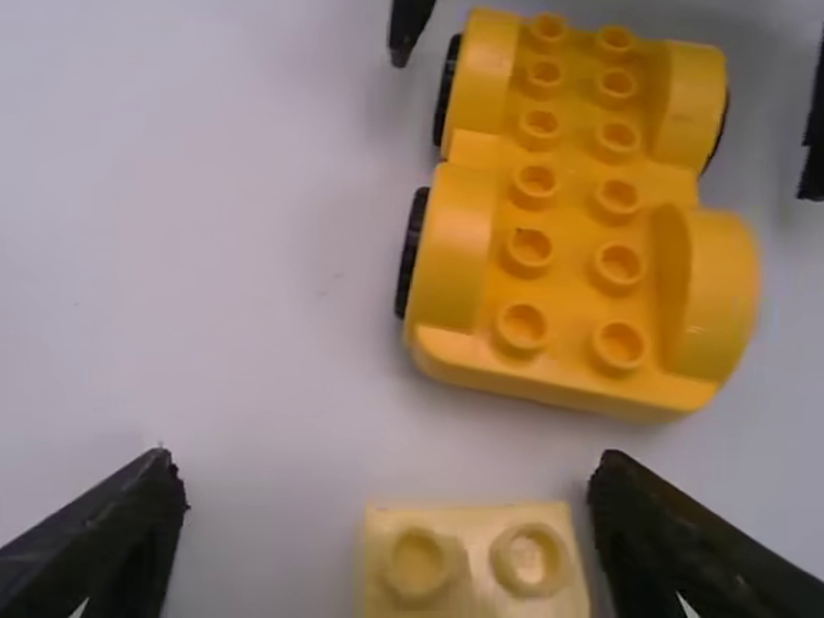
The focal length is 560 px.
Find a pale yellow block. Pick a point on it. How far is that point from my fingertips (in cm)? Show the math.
Where the fingertips would meet: at (380, 482), depth ≈ 9.5 cm
Pale yellow block: at (479, 561), depth ≈ 7.8 cm
Forward = object depth − fingertip depth = 7.8 − 9.5 = -1.7 cm
Right of the fingertips ≈ 1.4 cm
Down from the fingertips ≈ 0.5 cm
Distance = √(forward² + right² + down²) = √((-1.7)² + 1.4² + 0.5²) = 2.3 cm
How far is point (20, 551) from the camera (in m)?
0.061
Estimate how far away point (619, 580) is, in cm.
8.4
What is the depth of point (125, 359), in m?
0.114
